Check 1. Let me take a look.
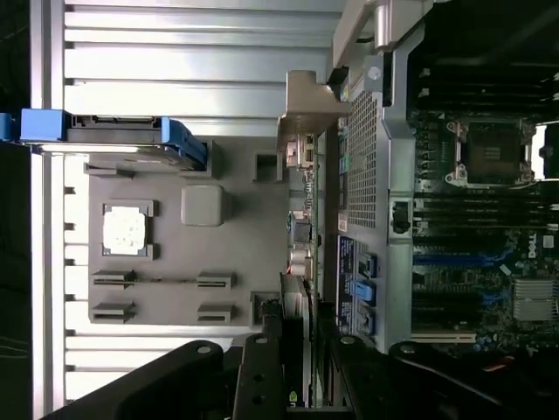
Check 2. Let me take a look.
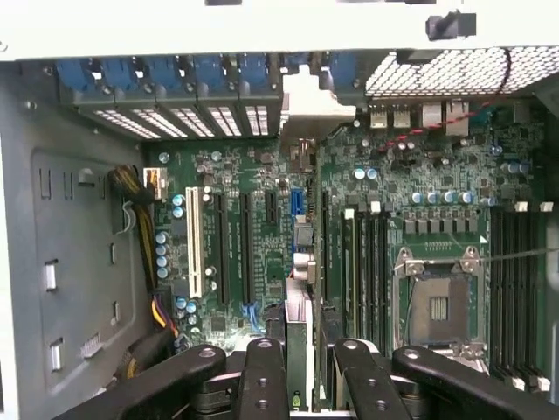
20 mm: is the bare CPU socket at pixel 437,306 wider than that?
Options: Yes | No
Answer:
Yes
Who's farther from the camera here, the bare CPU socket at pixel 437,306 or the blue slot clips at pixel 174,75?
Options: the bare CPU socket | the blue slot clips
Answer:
the bare CPU socket
